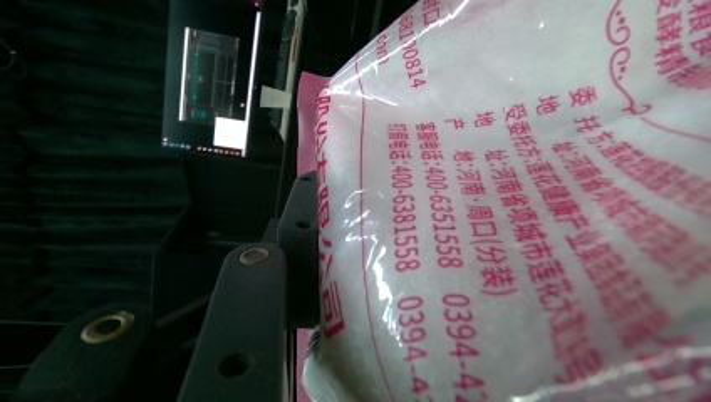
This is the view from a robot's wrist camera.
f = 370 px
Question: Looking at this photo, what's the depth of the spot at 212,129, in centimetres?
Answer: It's roughly 176.4 cm from the lens.

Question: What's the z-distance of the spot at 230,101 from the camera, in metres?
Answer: Roughly 1.744 m.

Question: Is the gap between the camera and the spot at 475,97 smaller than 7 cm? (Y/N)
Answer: N

